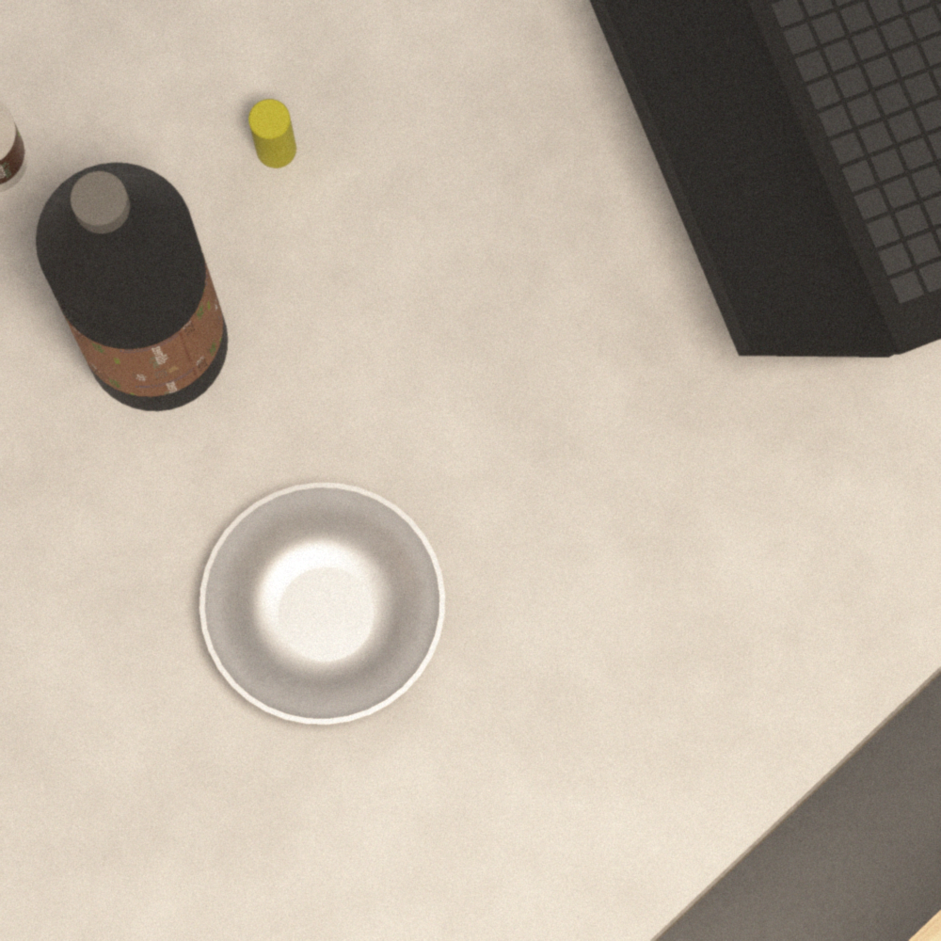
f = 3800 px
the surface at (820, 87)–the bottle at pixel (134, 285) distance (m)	0.50
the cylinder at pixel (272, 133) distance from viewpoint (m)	2.29
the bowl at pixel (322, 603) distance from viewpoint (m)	2.29
